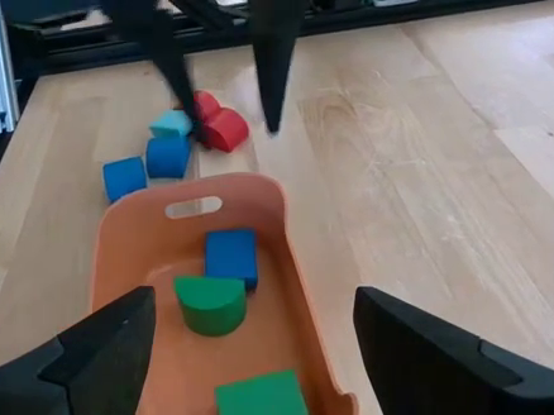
Would the light blue block near 172,125 lead if the light blue block near 172,125 and the green half-round block near 209,296 got reeled in toward the camera together?
no

Rebuilding this photo as paper cutout layers, should the green half-round block near 209,296 be placed in front of the light blue block near 172,125?
yes

